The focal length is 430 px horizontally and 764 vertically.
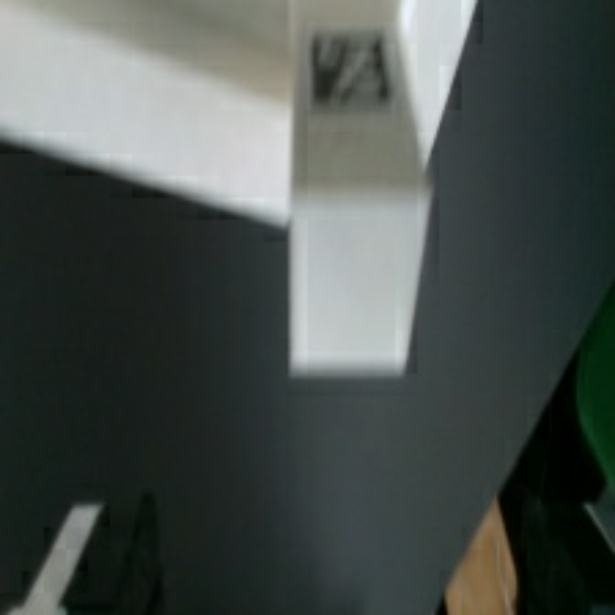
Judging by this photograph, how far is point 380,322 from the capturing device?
0.363 ft

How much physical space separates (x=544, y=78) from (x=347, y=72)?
12.9cm

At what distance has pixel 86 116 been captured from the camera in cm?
15.7

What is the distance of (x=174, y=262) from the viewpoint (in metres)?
0.221

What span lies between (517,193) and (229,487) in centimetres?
20.8

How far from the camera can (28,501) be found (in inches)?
11.30

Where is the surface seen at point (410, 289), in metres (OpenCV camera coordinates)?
(0.024, -0.002, 0.108)

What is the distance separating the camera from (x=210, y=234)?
216mm

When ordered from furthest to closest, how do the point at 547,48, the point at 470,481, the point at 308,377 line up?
the point at 470,481, the point at 308,377, the point at 547,48

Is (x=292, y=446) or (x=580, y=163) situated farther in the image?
(x=292, y=446)

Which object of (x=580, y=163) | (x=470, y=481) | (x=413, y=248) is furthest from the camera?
(x=470, y=481)

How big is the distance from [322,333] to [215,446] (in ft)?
0.622

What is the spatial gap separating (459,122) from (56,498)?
28.1 centimetres

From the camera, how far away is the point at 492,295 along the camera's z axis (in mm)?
250

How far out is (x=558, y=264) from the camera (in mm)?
245

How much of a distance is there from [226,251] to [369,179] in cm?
13.5

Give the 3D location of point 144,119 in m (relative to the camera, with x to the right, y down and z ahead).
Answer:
(-0.061, -0.038, 0.159)

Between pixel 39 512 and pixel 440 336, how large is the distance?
10.69 inches

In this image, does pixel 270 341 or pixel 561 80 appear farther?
pixel 270 341

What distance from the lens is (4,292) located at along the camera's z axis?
0.718ft

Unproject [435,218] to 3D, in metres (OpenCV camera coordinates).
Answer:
(0.064, -0.025, 0.225)

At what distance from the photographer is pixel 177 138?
0.163 m

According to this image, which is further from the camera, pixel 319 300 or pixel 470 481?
pixel 470 481
